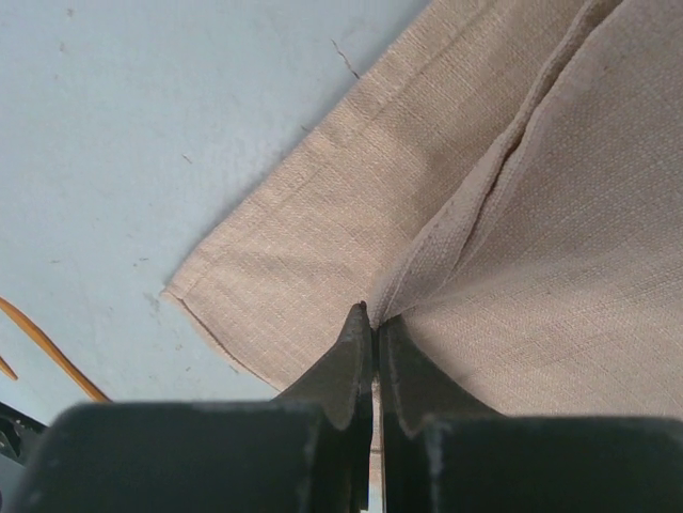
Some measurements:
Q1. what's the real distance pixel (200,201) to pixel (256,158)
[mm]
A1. 38 millimeters.

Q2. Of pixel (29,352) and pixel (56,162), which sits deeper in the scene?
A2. Pixel (29,352).

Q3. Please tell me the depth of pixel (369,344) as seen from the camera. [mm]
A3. 106 millimeters.

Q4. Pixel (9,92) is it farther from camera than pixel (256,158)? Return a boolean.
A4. True

